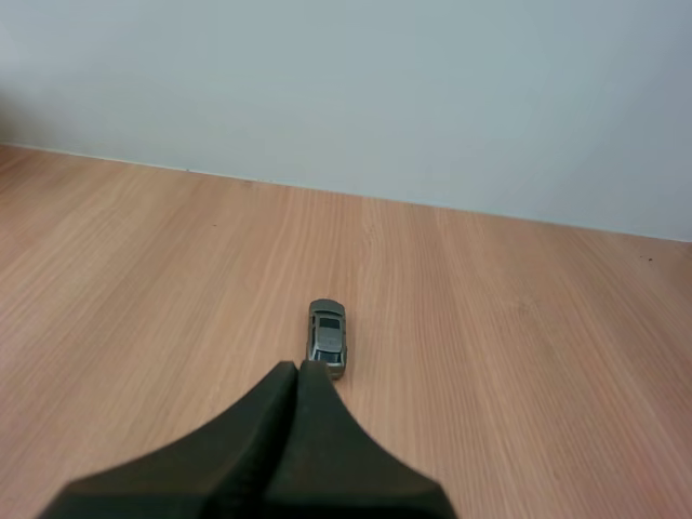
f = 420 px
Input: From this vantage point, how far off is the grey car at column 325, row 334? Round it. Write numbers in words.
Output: Twenty-seven centimetres.
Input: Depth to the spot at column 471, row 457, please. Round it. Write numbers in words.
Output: Twenty-four centimetres.
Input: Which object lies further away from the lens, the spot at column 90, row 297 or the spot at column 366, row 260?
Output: The spot at column 366, row 260.
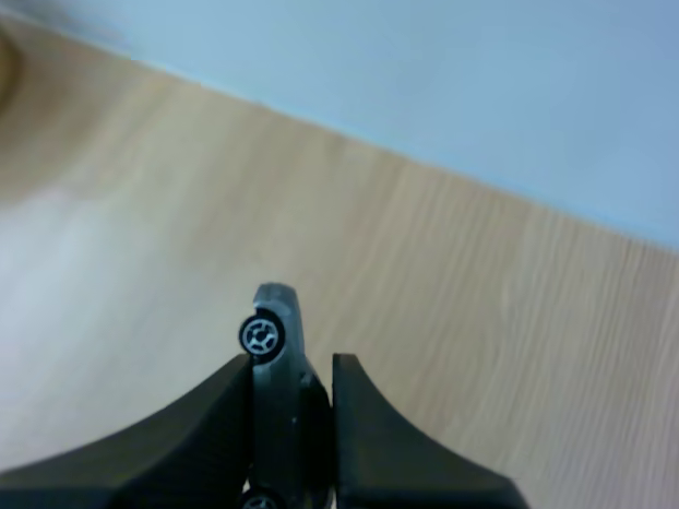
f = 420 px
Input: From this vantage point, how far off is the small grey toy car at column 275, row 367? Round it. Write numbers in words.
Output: Ten centimetres.
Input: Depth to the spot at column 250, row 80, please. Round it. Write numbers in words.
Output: Twenty-nine centimetres.
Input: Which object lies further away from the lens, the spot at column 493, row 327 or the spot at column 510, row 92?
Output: The spot at column 493, row 327.
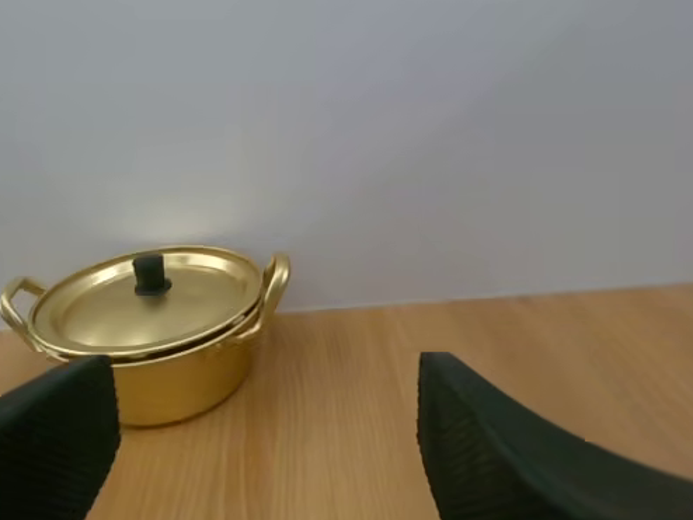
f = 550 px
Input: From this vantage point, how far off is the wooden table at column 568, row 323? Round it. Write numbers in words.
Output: Forty-eight centimetres.
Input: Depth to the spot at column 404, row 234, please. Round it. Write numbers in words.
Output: Fifty centimetres.
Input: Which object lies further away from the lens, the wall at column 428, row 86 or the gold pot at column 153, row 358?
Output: The wall.
